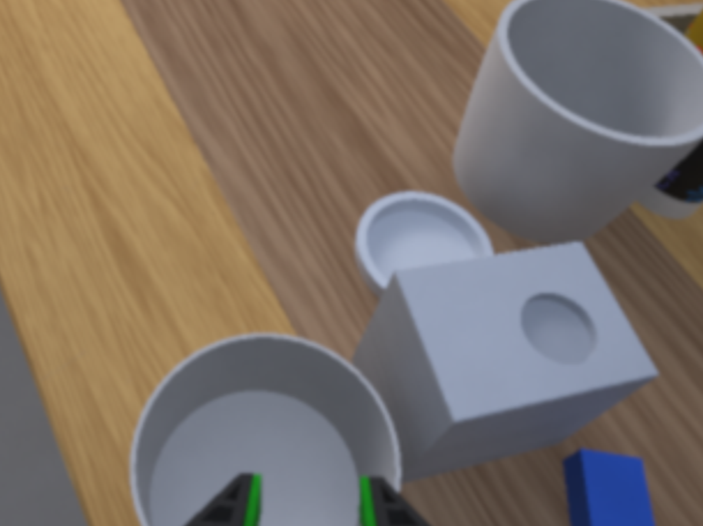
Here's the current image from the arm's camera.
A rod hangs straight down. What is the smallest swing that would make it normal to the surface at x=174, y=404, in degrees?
87
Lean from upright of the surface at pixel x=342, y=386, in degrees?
3
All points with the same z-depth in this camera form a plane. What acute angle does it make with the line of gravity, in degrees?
54
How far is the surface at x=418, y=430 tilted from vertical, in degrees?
0
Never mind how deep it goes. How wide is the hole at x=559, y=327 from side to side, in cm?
3
